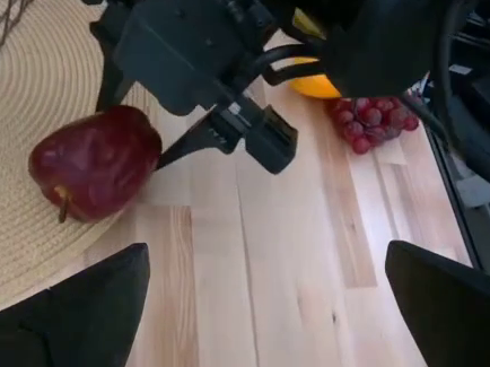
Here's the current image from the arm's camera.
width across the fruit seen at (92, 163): 3.2 inches
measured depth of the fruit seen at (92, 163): 8.7 inches
